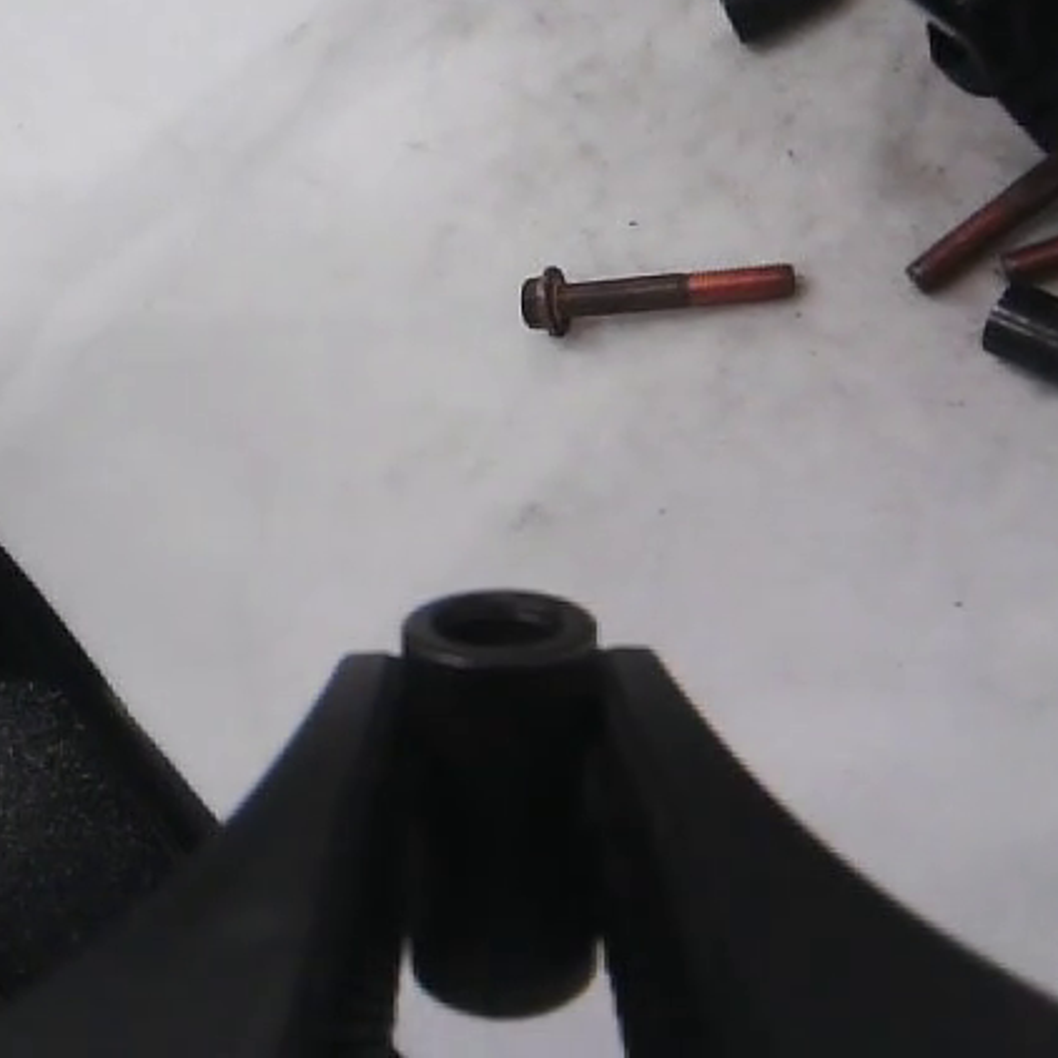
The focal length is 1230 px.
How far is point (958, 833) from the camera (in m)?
0.260
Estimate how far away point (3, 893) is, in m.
0.350
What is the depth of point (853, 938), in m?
0.071
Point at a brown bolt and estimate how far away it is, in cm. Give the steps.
Pixel: (552, 299)
Edge pixels: (522, 302), (790, 296)
Size in pixels = √((790 - 522)² + (302 - 296)²) = 268 px
Actual size ≈ 7.3 cm
Distance from the camera = focal length · actual size / size in pixels = 1230 · 7.3 / 268 = 33.5 cm
